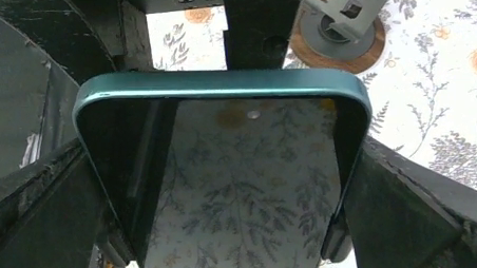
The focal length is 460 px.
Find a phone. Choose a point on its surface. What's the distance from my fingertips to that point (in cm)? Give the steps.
Where the fingertips would meet: at (221, 136), depth: about 14.9 cm
Phone: at (224, 148), depth: about 11.6 cm
Forward = object depth - fingertip depth = 11.6 - 14.9 = -3.3 cm
Right of the fingertips: about 0.1 cm
Down from the fingertips: about -0.1 cm
Straight-line distance = sqrt(forward^2 + right^2 + down^2) = sqrt((-3.3)^2 + 0.1^2 + (-0.1)^2) = 3.3 cm
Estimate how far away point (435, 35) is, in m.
0.444
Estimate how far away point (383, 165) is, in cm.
10.6
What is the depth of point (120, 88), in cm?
10.2
